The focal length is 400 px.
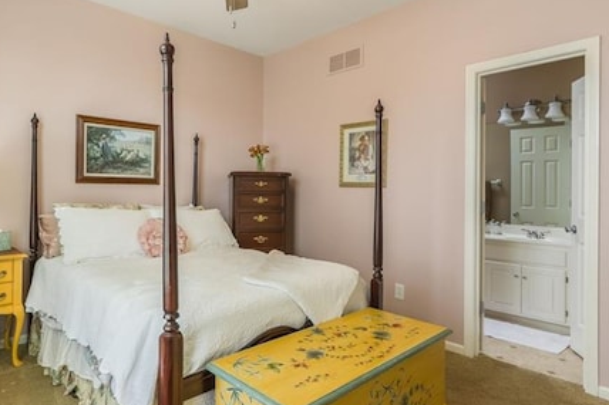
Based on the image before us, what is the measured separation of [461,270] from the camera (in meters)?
3.19

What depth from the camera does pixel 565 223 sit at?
4266 mm

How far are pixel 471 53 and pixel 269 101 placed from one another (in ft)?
7.44

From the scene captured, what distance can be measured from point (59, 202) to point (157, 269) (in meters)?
1.33

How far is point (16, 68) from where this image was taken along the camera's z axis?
9.00ft

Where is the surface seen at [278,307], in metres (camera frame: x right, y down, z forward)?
(-0.14, 0.52, 2.00)

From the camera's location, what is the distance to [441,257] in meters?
3.29

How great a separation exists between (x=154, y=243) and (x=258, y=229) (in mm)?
1286

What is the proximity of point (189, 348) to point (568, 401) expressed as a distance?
2.28m

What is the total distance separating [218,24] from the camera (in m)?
3.68

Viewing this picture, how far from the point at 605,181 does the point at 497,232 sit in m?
1.78

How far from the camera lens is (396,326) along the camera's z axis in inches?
86.3

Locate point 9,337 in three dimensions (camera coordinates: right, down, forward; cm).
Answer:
(-220, 100, 274)

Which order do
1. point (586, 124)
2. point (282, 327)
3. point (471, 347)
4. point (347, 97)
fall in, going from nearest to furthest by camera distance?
point (282, 327) < point (586, 124) < point (471, 347) < point (347, 97)

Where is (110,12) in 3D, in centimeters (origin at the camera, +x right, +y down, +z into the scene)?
(-173, -169, 324)

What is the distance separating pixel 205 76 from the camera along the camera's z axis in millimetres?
4058

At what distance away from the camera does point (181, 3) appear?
3.19 m

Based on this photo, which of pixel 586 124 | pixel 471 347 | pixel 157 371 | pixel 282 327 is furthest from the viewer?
pixel 471 347

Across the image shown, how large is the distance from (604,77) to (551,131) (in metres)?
1.88

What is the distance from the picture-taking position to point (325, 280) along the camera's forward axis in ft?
7.60

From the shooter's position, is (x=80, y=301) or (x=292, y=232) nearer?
(x=80, y=301)

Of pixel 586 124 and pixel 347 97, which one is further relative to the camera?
pixel 347 97
